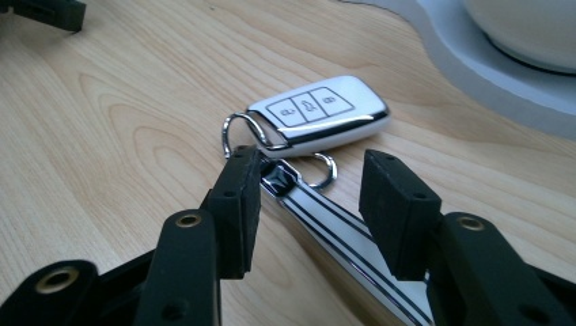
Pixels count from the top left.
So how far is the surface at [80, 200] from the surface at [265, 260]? approximately 102 millimetres
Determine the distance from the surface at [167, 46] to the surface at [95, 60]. approximately 53 millimetres
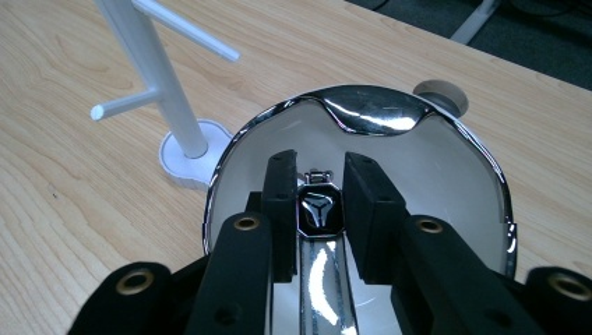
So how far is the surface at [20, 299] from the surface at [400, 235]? approximately 258 millimetres
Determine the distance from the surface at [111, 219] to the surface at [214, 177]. approximately 142 millimetres
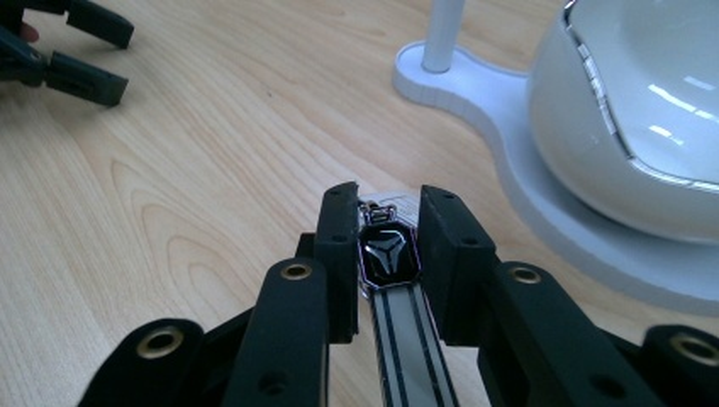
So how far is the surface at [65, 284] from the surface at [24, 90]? approximately 181 millimetres
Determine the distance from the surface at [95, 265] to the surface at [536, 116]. approximately 224 millimetres
